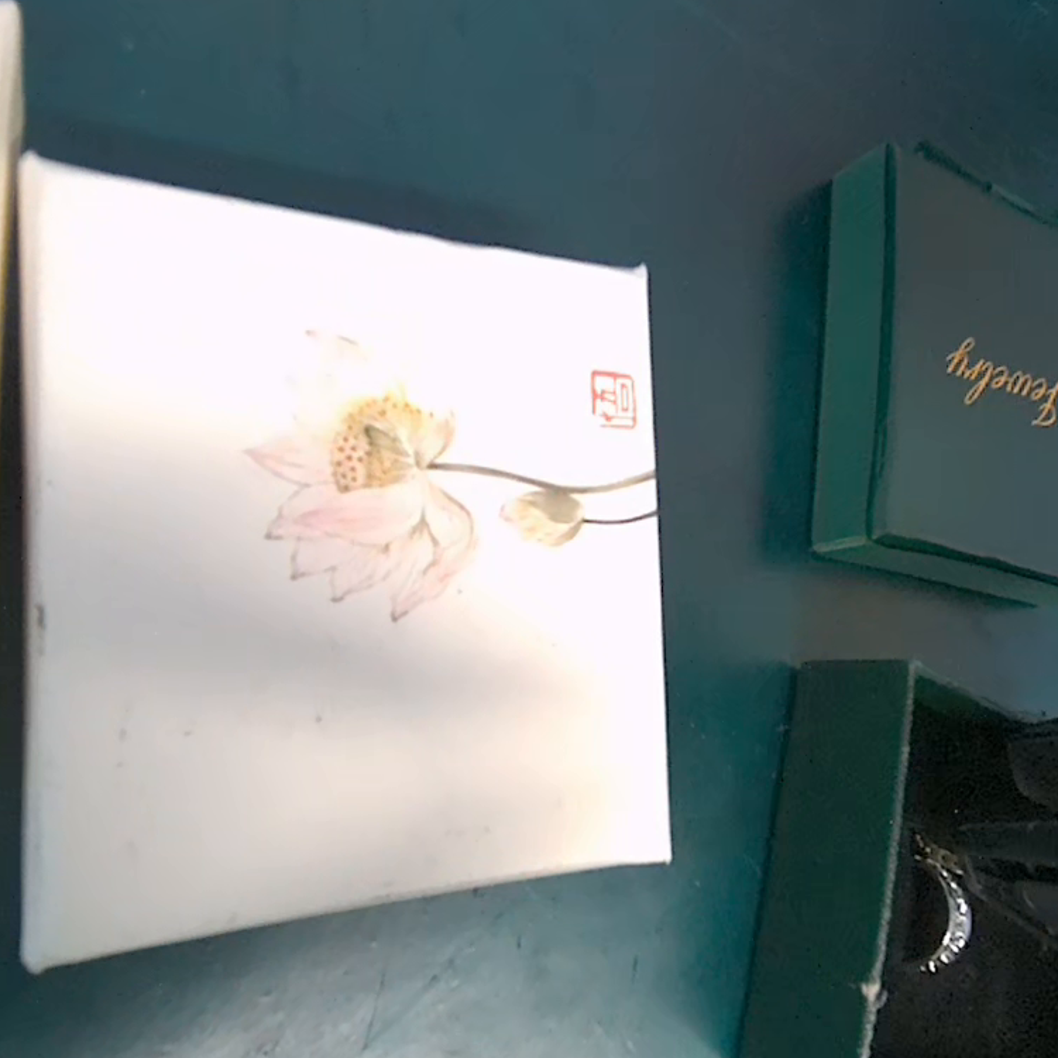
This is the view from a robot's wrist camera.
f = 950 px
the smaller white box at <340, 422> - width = 8.4 cm
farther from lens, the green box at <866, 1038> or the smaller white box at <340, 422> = the green box
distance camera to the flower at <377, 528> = 12.6 cm
